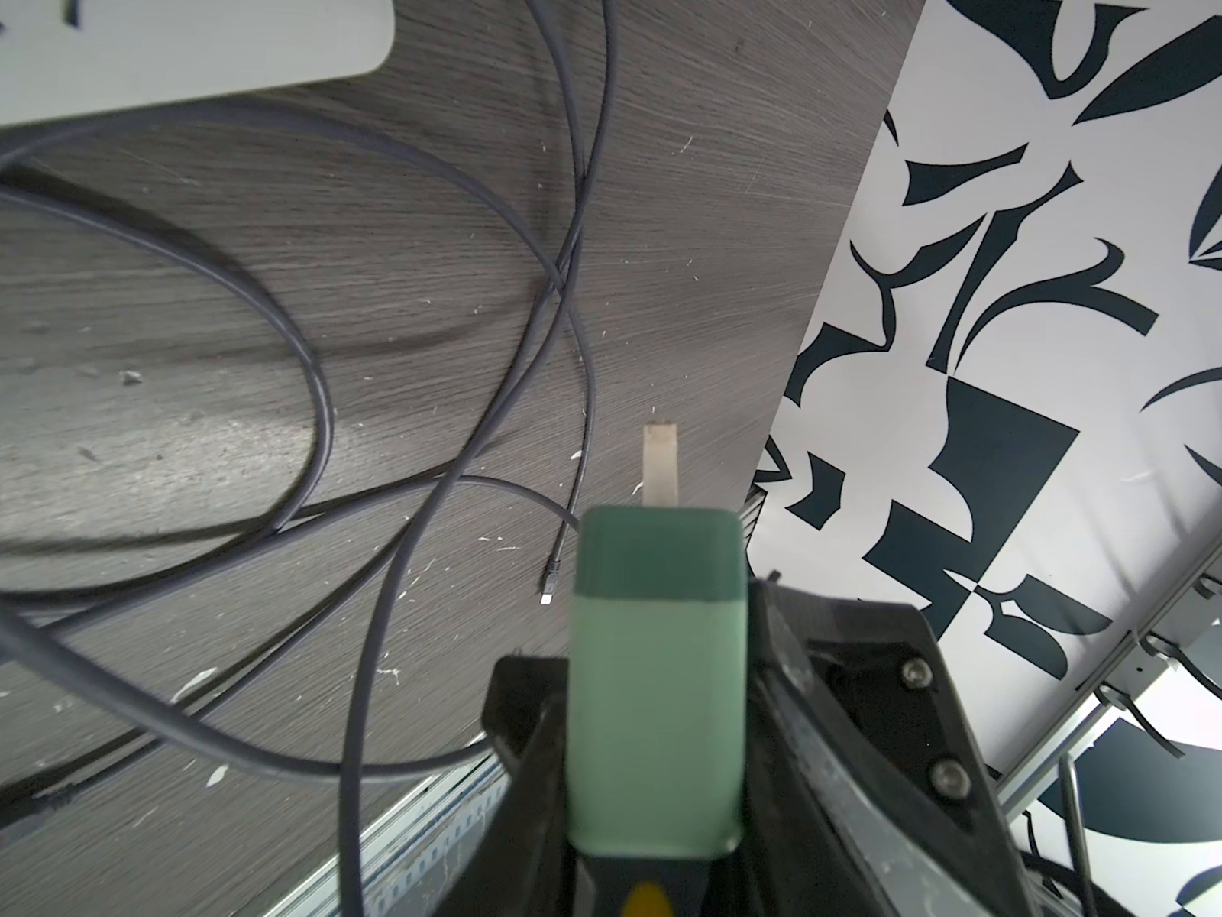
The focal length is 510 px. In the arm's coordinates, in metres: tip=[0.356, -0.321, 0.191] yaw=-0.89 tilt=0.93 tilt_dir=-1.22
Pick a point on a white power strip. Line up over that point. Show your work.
White power strip: at (104, 71)
Spot straight below the gripper: (249, 381)
Offset right in the image ≈ 0.000 m
Offset up in the image ≈ 0.085 m
Image right, in the arm's axes = (cos(yaw), sin(yaw)) = (cos(-0.89), sin(-0.89)) = (0.629, -0.777)
Image up, in the arm's axes = (-sin(yaw), cos(yaw)) = (0.777, 0.629)
Move = offset right · image right + offset up · image up = 0.000 · (0.629, -0.777) + 0.085 · (0.777, 0.629) = (0.066, 0.053) m
Goal = tip + move = (0.356, -0.321) + (0.066, 0.053) = (0.422, -0.268) m
Distance to move = √(0.066² + 0.053²) = 0.085 m
Lined up before the move (within 0.02 m)? 0.085 ≥ 0.02, so no
